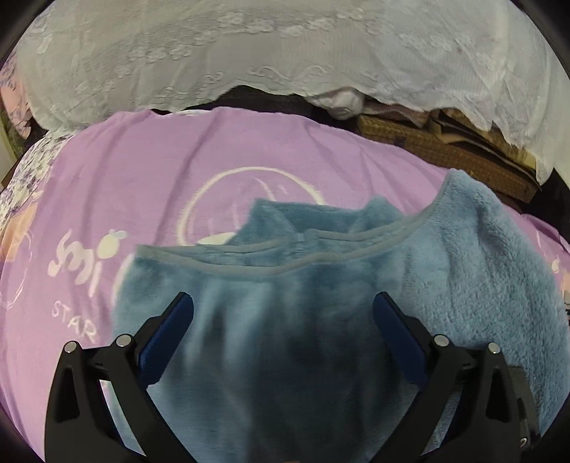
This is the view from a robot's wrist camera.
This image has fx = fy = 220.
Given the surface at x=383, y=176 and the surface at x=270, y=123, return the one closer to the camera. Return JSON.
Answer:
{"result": "surface at x=383, y=176"}
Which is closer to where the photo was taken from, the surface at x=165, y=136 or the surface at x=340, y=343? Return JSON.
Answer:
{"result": "surface at x=340, y=343"}
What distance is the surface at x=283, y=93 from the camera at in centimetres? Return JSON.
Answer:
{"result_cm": 38}
